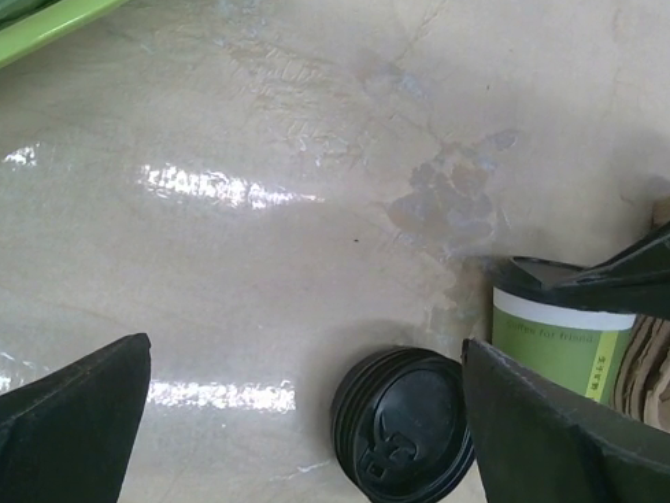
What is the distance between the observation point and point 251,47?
293 mm

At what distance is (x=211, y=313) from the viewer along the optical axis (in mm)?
290

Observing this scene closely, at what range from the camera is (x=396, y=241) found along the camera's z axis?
33.5 centimetres

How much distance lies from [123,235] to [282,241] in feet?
0.28

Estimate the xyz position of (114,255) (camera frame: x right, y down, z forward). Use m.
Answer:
(-0.112, 0.002, 0.269)

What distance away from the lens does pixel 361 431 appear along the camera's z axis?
28.9 cm

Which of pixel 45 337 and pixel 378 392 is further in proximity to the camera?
pixel 378 392

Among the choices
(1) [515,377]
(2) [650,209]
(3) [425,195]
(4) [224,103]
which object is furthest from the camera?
(2) [650,209]

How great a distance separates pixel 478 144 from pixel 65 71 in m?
0.25

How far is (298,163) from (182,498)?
0.20 metres

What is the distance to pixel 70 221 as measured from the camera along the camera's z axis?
260 mm

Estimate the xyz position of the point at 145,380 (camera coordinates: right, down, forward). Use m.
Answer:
(-0.051, 0.035, 0.144)

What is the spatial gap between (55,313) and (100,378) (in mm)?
169

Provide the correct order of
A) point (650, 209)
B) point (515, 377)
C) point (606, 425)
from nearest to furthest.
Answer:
point (606, 425) → point (515, 377) → point (650, 209)

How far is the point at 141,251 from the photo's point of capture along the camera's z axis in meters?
0.27

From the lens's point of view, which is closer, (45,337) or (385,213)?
(45,337)

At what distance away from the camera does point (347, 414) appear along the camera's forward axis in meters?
0.30

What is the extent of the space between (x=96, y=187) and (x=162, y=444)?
13.9cm

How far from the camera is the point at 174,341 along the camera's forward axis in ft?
0.93

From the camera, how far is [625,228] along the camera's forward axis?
41.9cm

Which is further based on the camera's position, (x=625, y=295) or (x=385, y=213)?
(x=385, y=213)

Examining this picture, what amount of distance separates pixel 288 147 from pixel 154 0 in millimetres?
100

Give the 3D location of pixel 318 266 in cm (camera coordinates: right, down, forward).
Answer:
(-1.0, 0.9, 31.5)
